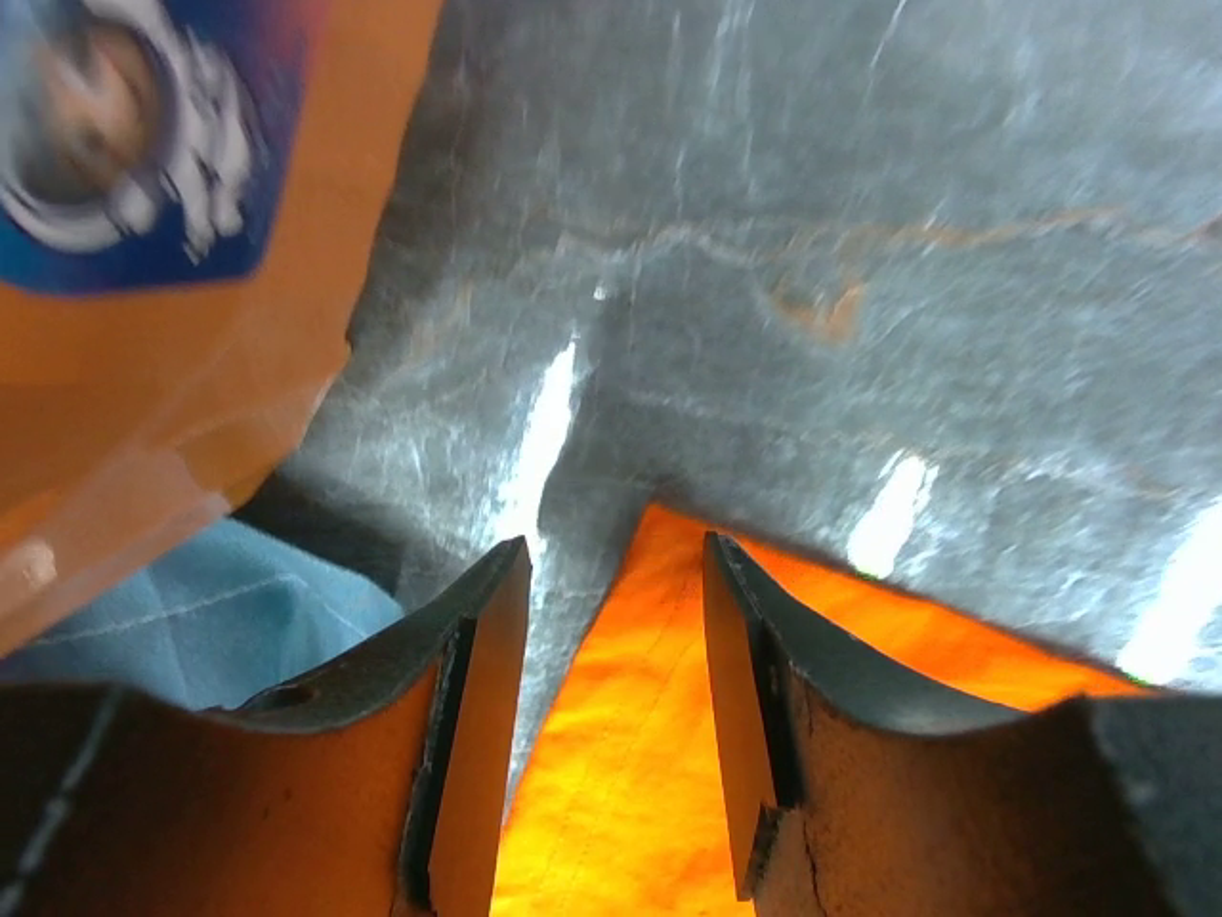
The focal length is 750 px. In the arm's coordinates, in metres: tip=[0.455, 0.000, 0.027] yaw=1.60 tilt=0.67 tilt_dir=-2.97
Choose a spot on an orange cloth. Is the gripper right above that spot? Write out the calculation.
Orange cloth: at (617, 822)
Spot straight below the gripper: (620, 535)
Gap right in the image ~ -0.001 m
Gap up in the image ~ -0.072 m
Image right, in the arm's axes = (cos(yaw), sin(yaw)) = (cos(1.60), sin(1.60)) = (-0.029, 1.000)
Image up, in the arm's axes = (-sin(yaw), cos(yaw)) = (-1.000, -0.029)
Move = gap right * image right + gap up * image up = -0.001 * (-0.029, 1.000) + (-0.072) * (-1.000, -0.029) = (0.072, 0.001) m
New position = tip + move = (0.455, 0.000) + (0.072, 0.001) = (0.527, 0.001) m
Length of the move = sqrt(0.072**2 + 0.001**2) = 0.072 m
Lined up (within 0.02 m)? 0.072 >= 0.02, so no
